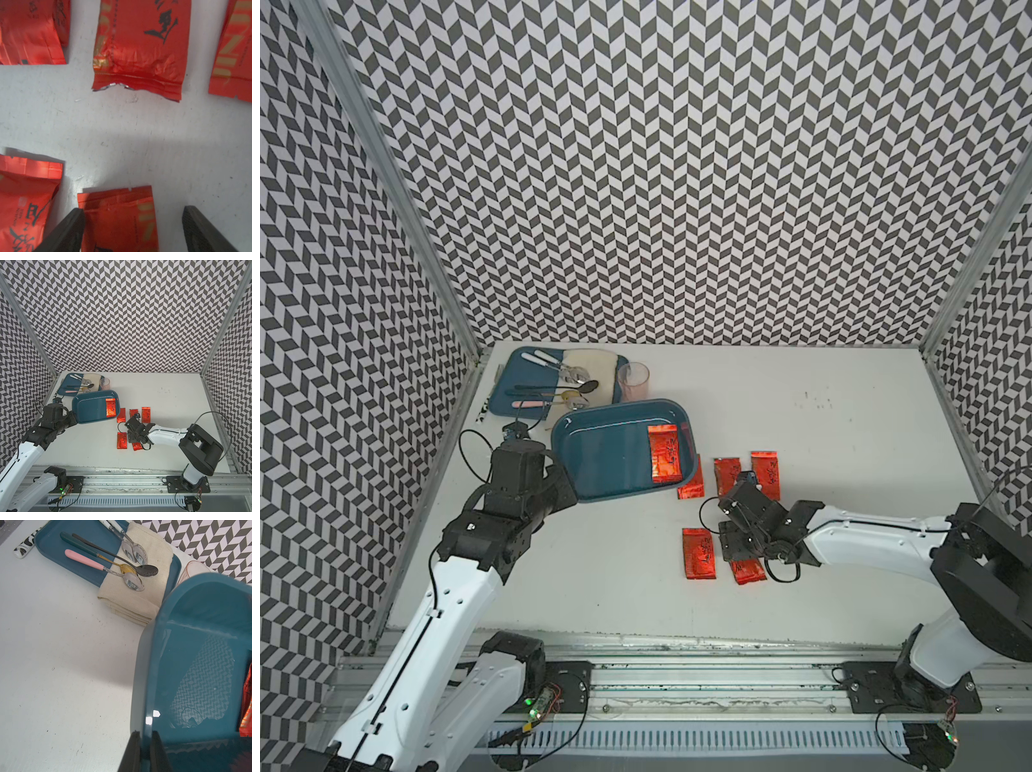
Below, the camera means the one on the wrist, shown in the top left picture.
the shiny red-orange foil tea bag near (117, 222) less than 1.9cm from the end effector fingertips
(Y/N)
Y

